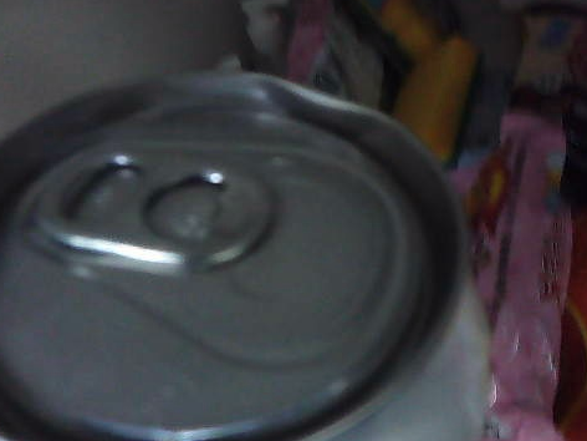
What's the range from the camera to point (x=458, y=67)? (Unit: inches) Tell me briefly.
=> Point (x=458, y=67) appears at a camera distance of 17.0 in.
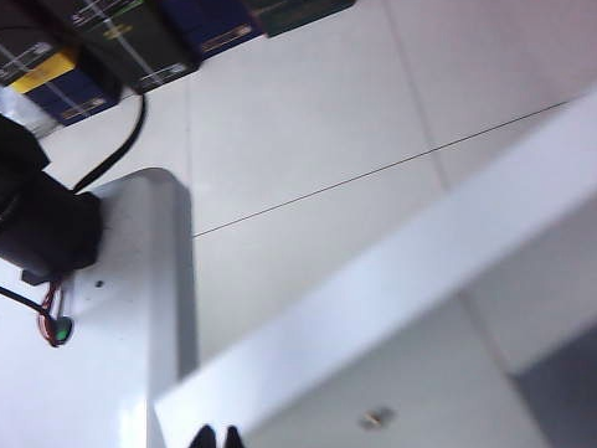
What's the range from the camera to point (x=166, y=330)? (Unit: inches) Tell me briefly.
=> Point (x=166, y=330) appears at a camera distance of 12.7 in.
